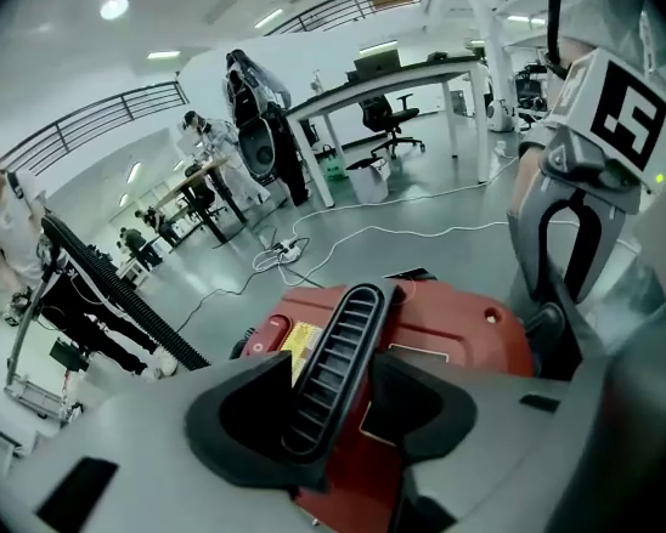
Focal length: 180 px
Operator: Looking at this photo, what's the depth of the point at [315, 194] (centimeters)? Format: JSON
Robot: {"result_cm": 184.0}
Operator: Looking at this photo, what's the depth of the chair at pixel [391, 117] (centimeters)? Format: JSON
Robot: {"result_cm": 172.7}
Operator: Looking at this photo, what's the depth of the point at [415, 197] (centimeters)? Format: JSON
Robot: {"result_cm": 109.3}
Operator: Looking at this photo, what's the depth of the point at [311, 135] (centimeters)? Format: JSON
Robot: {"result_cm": 314.0}
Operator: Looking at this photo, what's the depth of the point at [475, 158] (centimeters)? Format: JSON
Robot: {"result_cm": 122.6}
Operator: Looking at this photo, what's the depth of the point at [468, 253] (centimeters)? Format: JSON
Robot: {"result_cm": 64.0}
